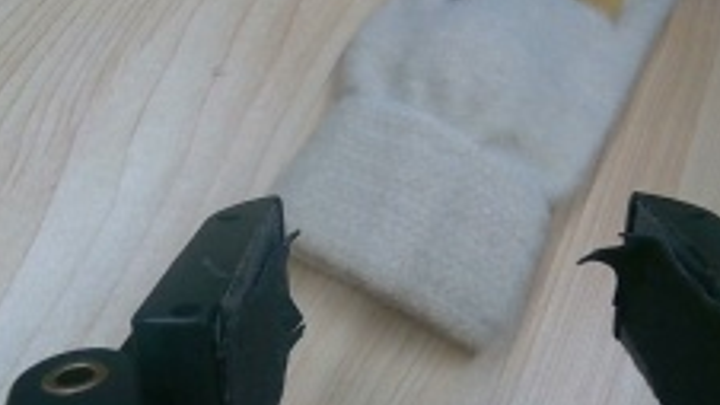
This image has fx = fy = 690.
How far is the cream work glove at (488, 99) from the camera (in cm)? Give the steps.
Real span ≈ 8.7 cm
Endpoints: (361, 32), (595, 155)
Apparent span = √((595 − 361)² + (155 − 32)²) = 264 px
Depth = focal length × real span ÷ apparent span = 690 × 8.7 ÷ 264 = 22.7 cm
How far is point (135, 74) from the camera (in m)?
0.216
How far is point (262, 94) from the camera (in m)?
0.221
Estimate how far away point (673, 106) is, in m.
0.252
